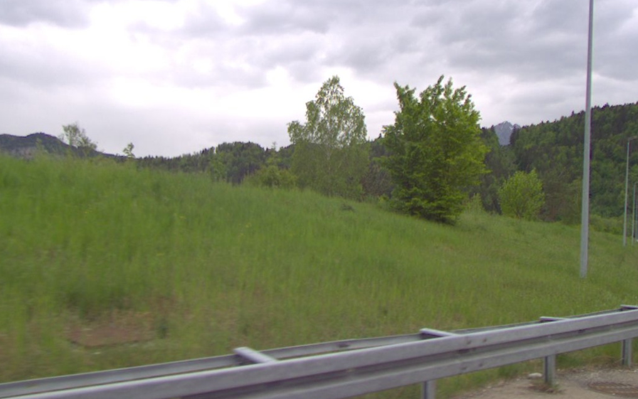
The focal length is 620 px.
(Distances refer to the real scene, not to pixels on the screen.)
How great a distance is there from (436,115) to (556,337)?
75.1ft

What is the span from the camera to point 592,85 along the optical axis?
19.4 m

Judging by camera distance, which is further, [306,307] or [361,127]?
[361,127]

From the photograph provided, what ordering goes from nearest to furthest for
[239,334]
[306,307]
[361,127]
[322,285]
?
1. [239,334]
2. [306,307]
3. [322,285]
4. [361,127]

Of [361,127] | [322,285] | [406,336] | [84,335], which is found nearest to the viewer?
[84,335]

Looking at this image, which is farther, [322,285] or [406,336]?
[322,285]

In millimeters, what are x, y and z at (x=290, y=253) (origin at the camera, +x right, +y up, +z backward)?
(-505, -929, -11009)

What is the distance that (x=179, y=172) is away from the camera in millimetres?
18103

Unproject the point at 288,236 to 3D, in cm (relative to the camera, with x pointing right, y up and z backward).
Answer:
(-63, -74, -1269)

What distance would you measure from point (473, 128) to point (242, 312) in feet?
70.4

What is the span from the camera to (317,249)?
11803mm

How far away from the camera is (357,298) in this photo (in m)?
9.35

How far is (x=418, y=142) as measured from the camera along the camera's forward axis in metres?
25.8

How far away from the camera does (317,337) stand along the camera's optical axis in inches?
288

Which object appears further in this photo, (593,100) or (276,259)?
(593,100)

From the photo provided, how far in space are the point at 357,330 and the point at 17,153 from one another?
10.5 metres

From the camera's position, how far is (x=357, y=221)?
1848 cm

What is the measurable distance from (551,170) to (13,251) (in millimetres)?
77147

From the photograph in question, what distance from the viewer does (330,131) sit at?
122 feet

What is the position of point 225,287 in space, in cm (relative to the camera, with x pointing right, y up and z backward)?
(-128, -116, -840)

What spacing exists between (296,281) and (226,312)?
7.50ft

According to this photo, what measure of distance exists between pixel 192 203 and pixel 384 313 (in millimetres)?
5294

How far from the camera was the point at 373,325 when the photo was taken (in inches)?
328
